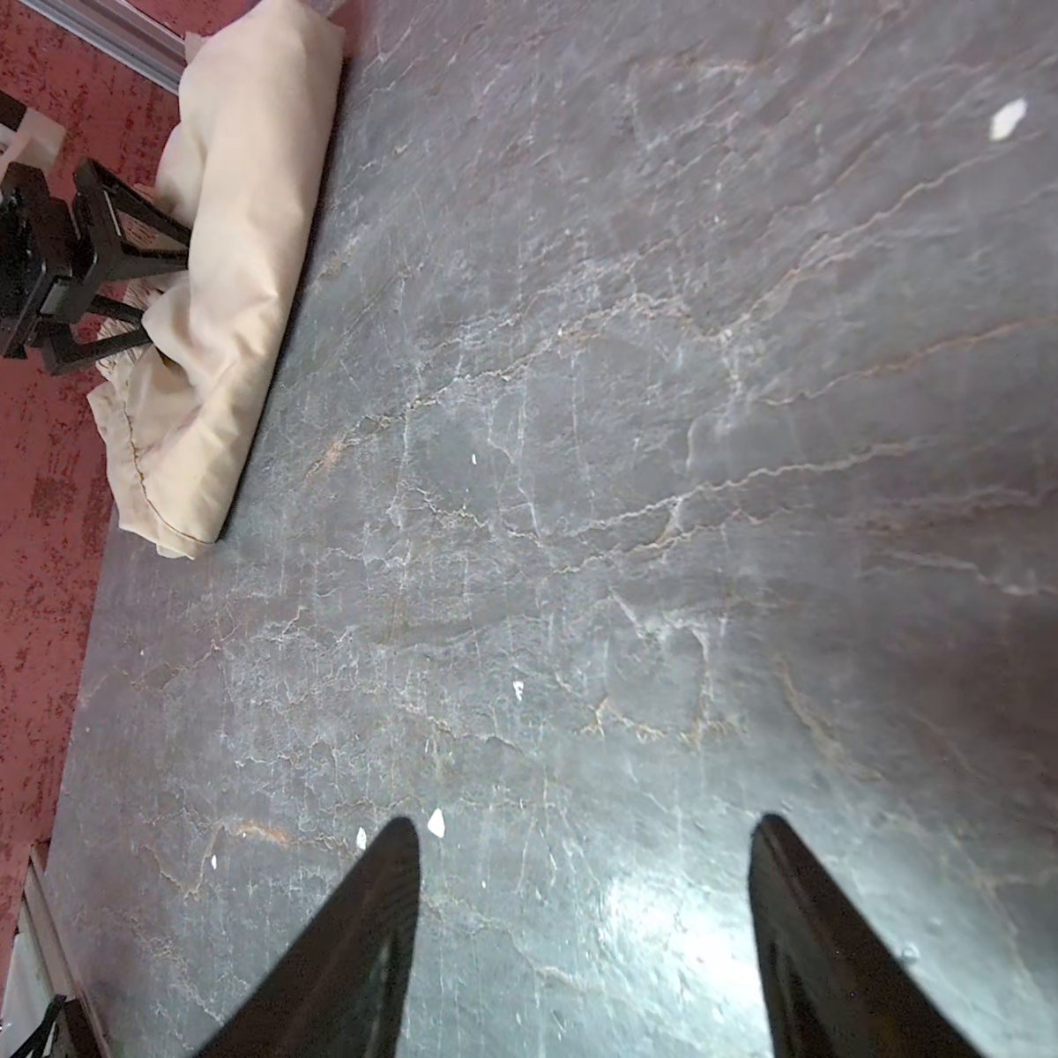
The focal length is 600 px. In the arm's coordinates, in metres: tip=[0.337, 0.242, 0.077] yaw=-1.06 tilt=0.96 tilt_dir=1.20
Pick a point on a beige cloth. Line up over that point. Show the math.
Beige cloth: pixel (176, 406)
Going straight down, the gripper lands at: (747, 788)
Offset right in the image ≈ -0.361 m
Offset up in the image ≈ 0.177 m
Image right, in the arm's axes = (cos(yaw), sin(yaw)) = (cos(-1.06), sin(-1.06)) = (0.489, -0.872)
Image up, in the arm's axes = (-sin(yaw), cos(yaw)) = (0.872, 0.489)
Move = offset right × image right + offset up × image up = -0.361 × (0.489, -0.872) + 0.177 × (0.872, 0.489) = (-0.022, 0.401) m
Goal = tip + move = (0.337, 0.242) + (-0.022, 0.401) = (0.315, 0.643) m
Length of the move = √((-0.022)² + 0.401²) = 0.402 m
Already lined up (within 0.02 m)? 0.402 ≥ 0.02, so no
